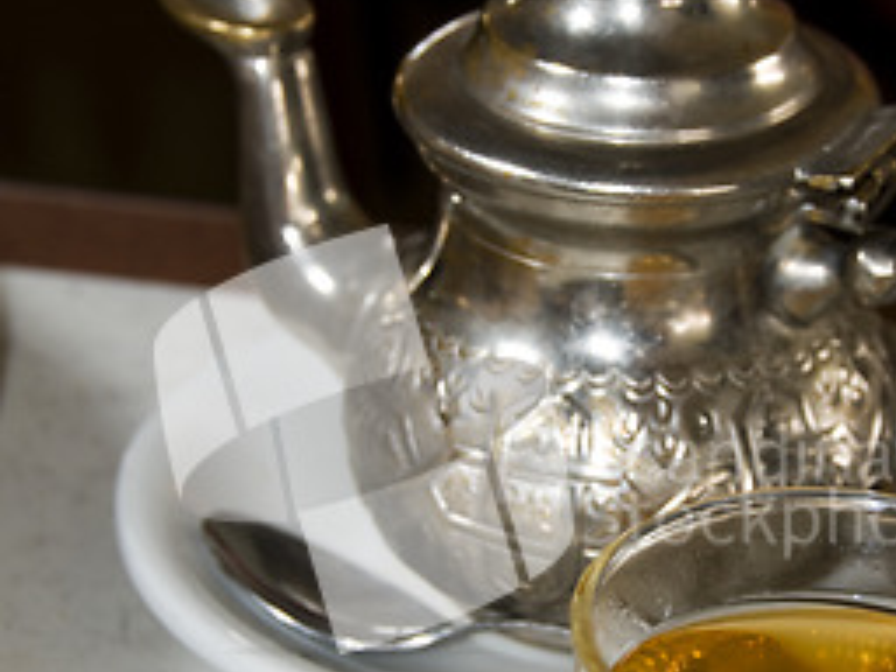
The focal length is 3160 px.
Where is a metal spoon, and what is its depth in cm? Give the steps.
Pixel: (369, 596)
Edges: (222, 572), (565, 624)
Span in the image = √((565 − 222)² + (624 − 572)²) = 347 px
Real span ≈ 5.8 cm
Distance = focal length × real span / span in the image = 3160 × 5.8 / 347 = 52.8 cm
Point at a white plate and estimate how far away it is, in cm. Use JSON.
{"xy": [502, 670], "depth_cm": 52.6}
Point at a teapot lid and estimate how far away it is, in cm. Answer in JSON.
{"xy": [635, 15], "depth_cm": 51.1}
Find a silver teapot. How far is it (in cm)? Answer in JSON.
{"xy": [631, 211], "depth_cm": 50.2}
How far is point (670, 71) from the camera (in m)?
0.51
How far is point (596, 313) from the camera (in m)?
0.52
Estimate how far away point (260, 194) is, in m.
0.56
